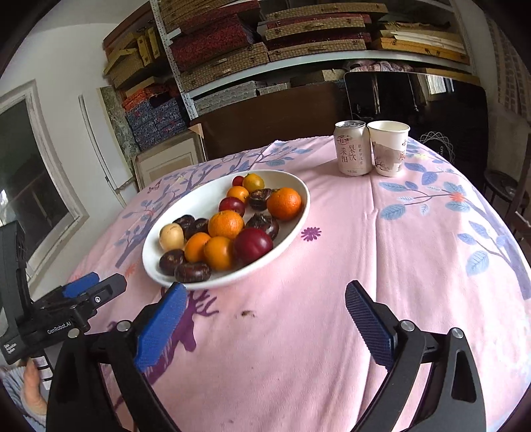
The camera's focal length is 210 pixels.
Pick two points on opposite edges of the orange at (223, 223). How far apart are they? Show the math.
True size ≈ 4.5 cm
Endpoints: (208, 221), (243, 226)
Size in the image = √((243 − 208)² + (226 − 221)²) = 35 px
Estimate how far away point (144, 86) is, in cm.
107.2
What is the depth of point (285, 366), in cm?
13.8
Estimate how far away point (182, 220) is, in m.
0.311
